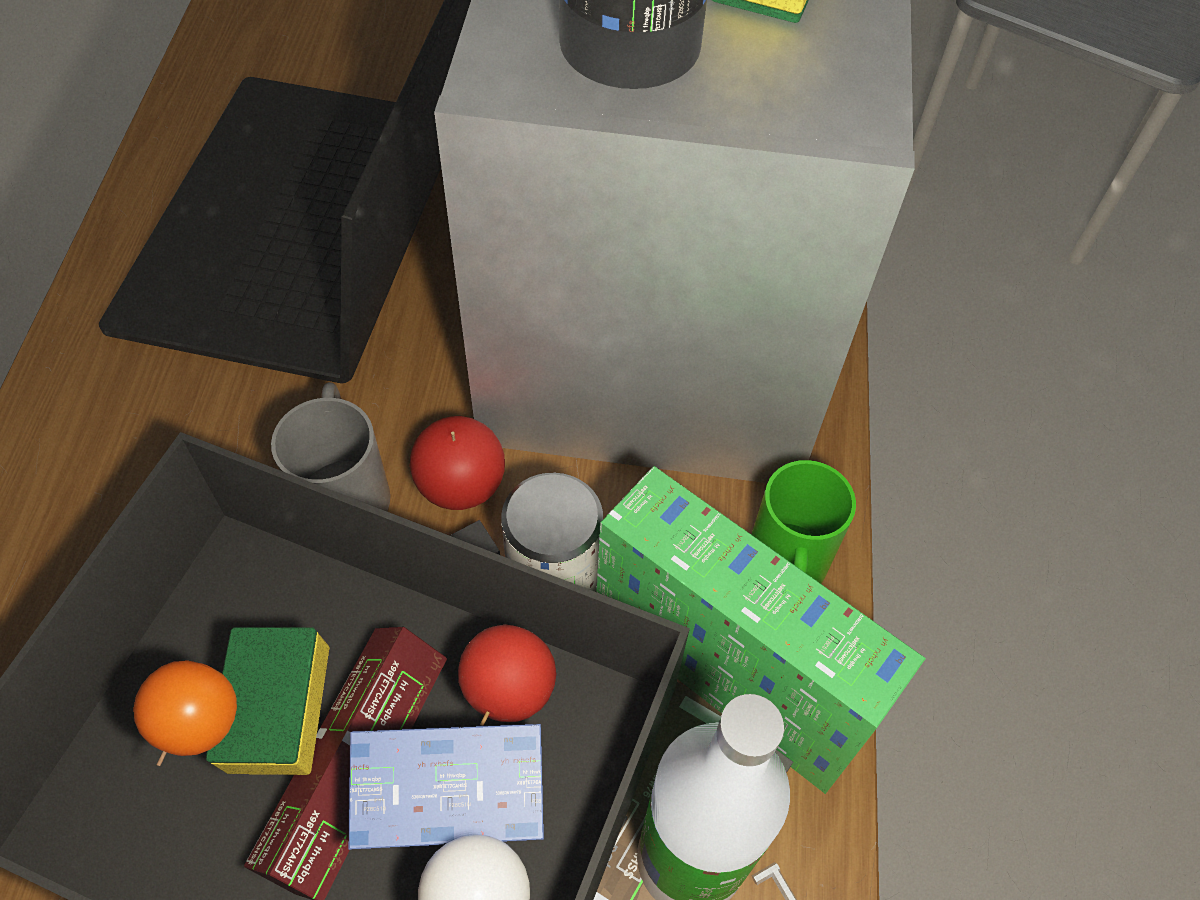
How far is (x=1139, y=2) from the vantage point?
1.95 metres

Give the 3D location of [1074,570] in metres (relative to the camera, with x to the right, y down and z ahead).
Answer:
(0.808, 0.205, 1.867)

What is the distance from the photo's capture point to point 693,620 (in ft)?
2.45

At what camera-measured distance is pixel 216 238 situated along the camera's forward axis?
3.454ft

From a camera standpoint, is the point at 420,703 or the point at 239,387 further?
the point at 239,387

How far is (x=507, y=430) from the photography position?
0.93 metres

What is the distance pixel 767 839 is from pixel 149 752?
18.38 inches

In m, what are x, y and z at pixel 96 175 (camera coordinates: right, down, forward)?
(-1.052, -0.574, 2.291)

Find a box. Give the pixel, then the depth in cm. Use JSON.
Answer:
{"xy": [445, 785], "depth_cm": 68.6}

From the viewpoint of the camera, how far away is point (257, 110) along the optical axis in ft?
3.76

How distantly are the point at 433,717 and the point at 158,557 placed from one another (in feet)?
0.79

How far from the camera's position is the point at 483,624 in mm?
861

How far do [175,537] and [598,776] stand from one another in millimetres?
370

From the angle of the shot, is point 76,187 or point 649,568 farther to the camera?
point 76,187

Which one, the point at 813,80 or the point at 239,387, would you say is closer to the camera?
the point at 813,80

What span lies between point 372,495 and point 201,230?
0.37m

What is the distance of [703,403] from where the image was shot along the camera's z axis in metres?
0.85

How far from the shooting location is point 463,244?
0.73 metres

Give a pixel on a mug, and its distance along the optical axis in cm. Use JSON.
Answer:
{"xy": [806, 511], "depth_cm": 89.1}
